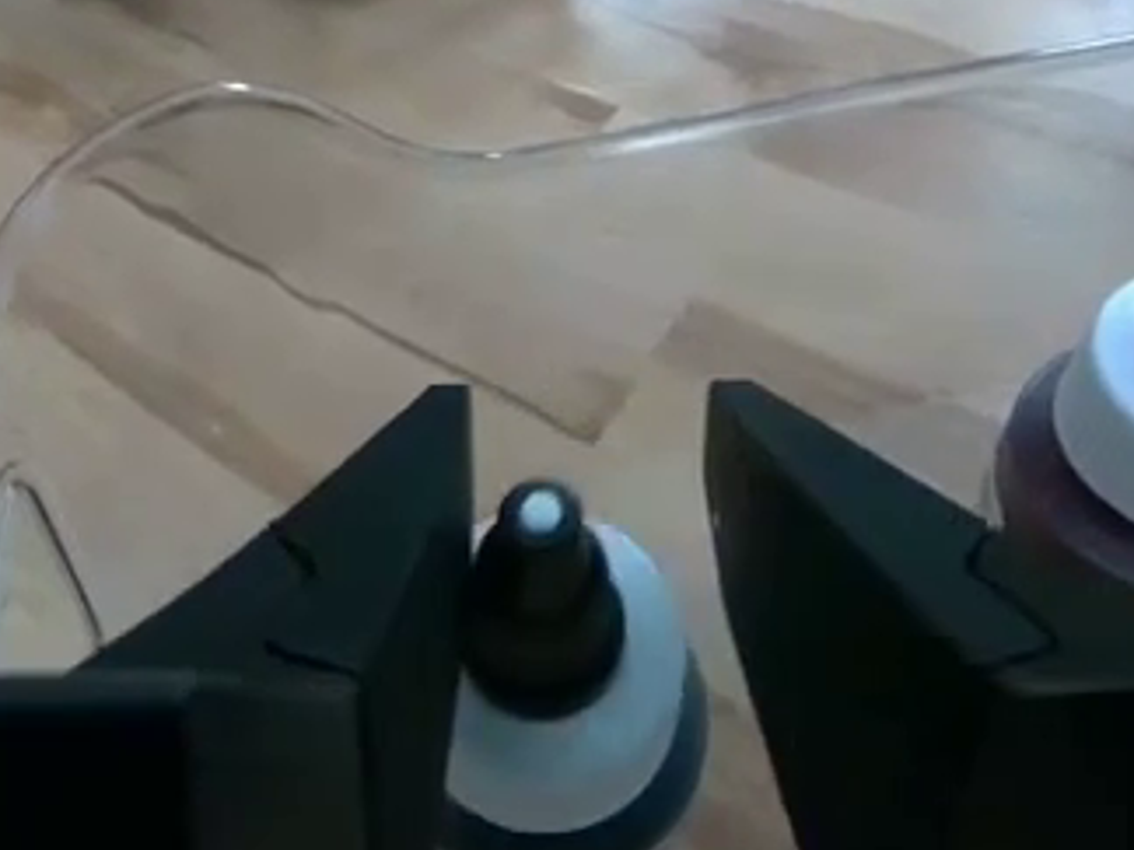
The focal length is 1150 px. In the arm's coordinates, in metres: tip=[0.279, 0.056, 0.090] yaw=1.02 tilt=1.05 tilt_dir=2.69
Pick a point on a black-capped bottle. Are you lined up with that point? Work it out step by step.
Black-capped bottle: at (561, 676)
Where the gripper would land if it went straight down: (676, 767)
Error right in the image: about -0.006 m
Error up in the image: about -0.023 m, after correcting for the viewing angle (in raw pixels, the point is above the landing spot)
Image right, in the arm's axes = (cos(yaw), sin(yaw)) = (cos(1.02), sin(1.02)) = (0.523, 0.852)
Image up, in the arm's axes = (-sin(yaw), cos(yaw)) = (-0.852, 0.523)
Move = error right * image right + error up * image up = -0.006 * (0.523, 0.852) + (-0.023) * (-0.852, 0.523) = (0.016, -0.017) m
Target = tip + move = (0.279, 0.056) + (0.016, -0.017) = (0.295, 0.039) m
Length of the move = sqrt(0.016^2 + (-0.017)^2) = 0.023 m
Lined up (within 0.02 m)? 0.023 >= 0.02, so no
